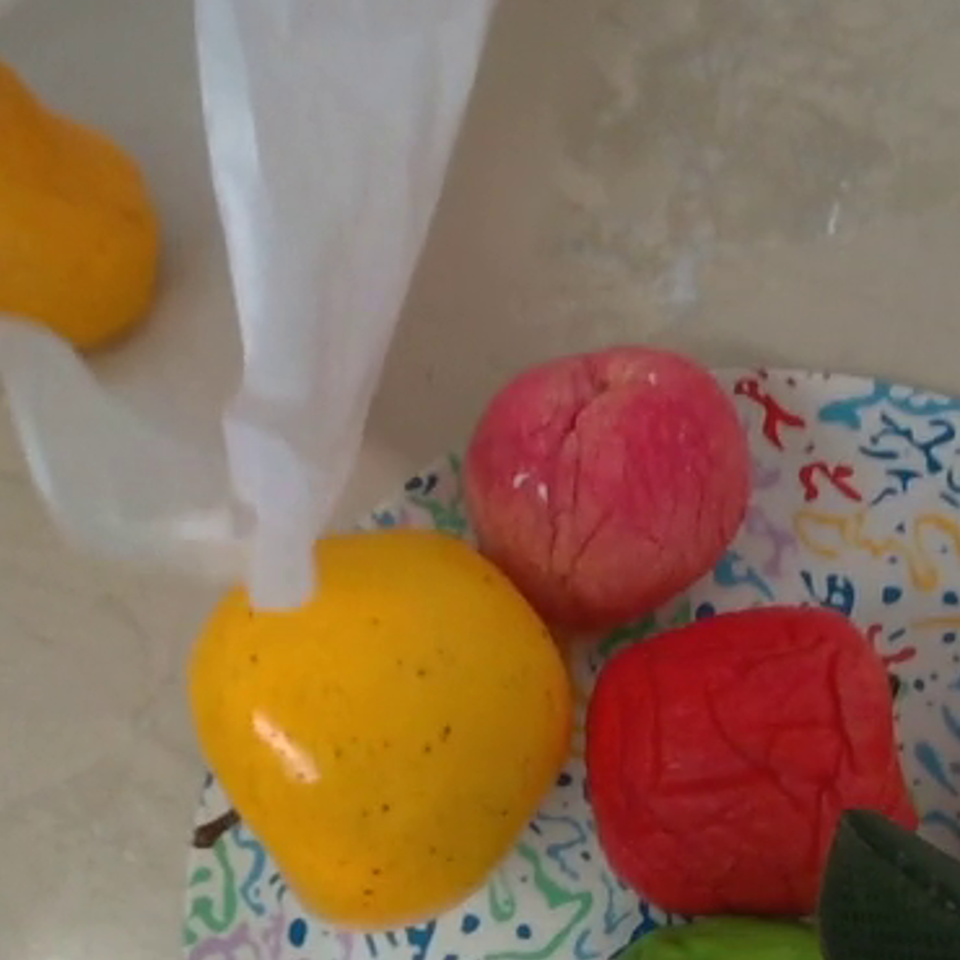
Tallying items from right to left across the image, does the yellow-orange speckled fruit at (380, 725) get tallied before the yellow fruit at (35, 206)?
yes
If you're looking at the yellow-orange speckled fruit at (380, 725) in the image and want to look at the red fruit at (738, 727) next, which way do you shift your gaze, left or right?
right
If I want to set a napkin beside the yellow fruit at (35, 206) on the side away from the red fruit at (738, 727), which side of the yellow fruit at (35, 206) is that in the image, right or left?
left
